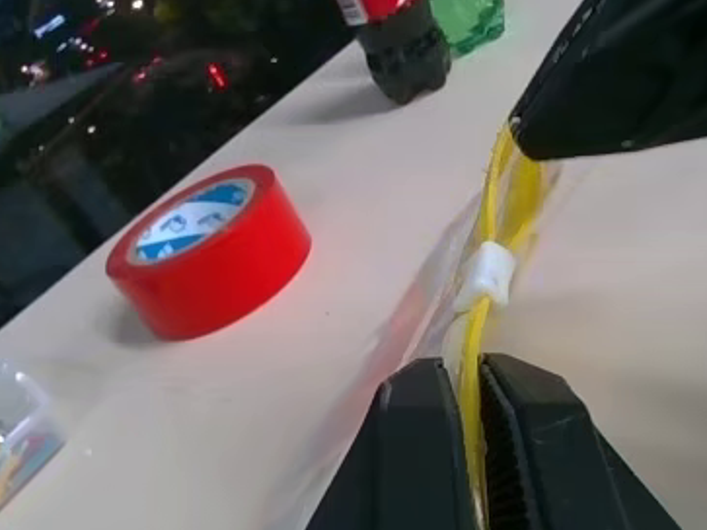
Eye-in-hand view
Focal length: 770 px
the white slider at (493, 267) distance from viewpoint - 0.113 m.
the point at (263, 211) distance from viewpoint - 0.413 m.
the point at (581, 147) distance from viewpoint - 0.108 m.
